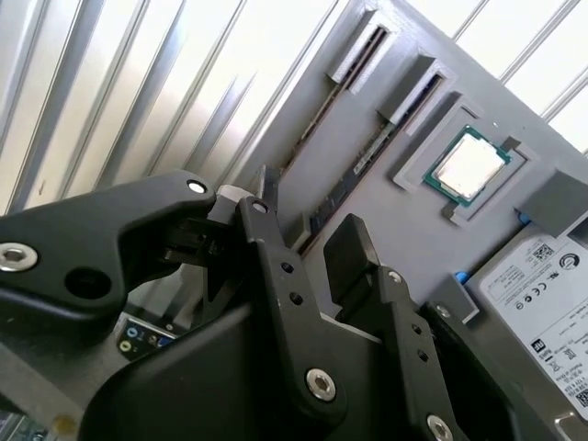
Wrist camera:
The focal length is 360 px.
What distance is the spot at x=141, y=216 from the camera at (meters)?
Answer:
0.084
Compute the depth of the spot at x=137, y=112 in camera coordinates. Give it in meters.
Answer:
0.204
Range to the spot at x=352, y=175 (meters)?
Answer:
0.208
